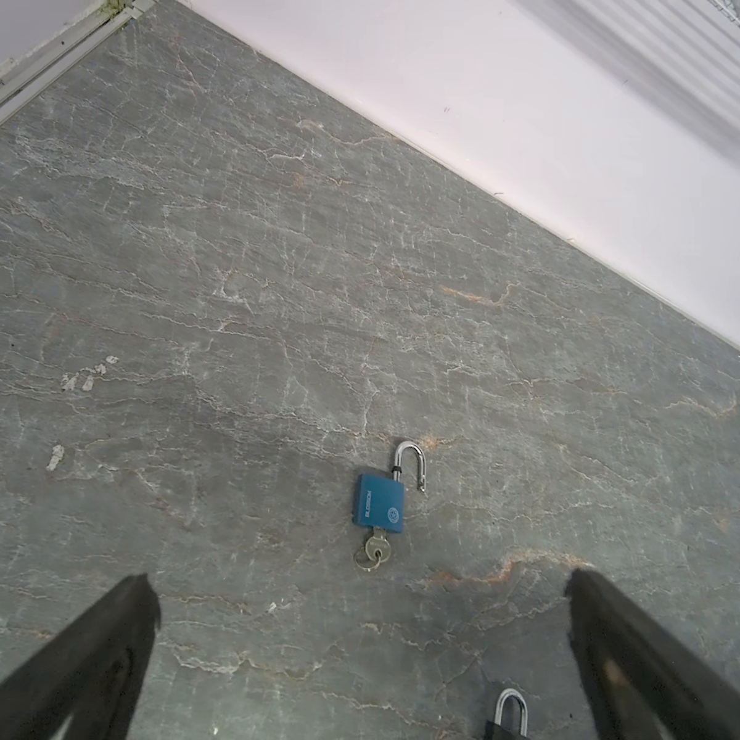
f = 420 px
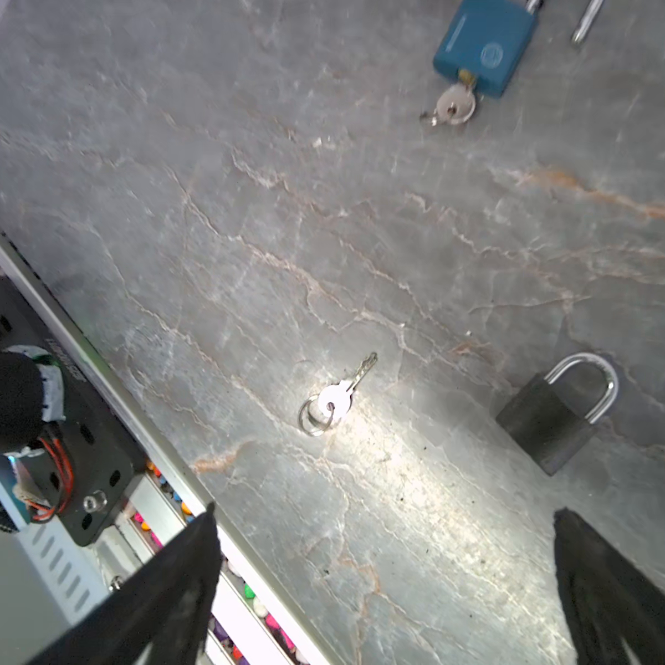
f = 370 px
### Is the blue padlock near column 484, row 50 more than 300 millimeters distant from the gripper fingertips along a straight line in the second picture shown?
No

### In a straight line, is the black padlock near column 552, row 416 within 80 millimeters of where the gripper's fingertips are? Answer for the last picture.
No

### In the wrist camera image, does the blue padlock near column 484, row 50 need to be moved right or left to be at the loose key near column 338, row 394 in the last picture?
Left

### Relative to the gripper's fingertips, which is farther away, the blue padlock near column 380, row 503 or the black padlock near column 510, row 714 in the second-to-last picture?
The black padlock

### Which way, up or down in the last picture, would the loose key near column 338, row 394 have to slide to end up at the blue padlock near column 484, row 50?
Up

